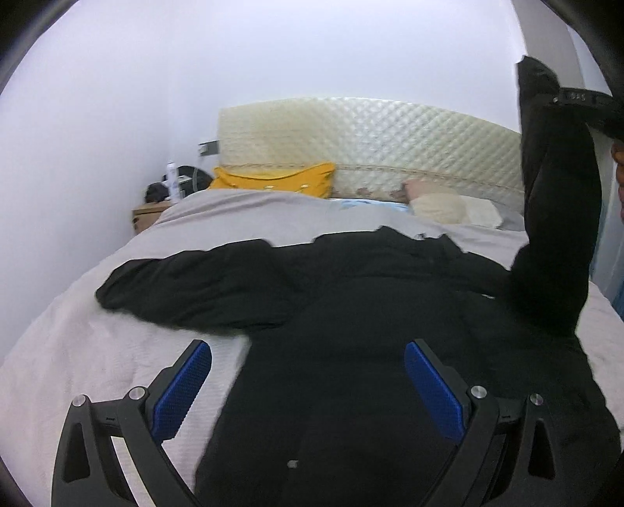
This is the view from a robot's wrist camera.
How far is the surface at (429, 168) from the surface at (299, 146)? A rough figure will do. I get 64 centimeters.
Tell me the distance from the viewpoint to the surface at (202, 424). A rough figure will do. Estimated at 22 centimeters.
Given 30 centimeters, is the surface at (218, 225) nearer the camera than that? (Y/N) N.
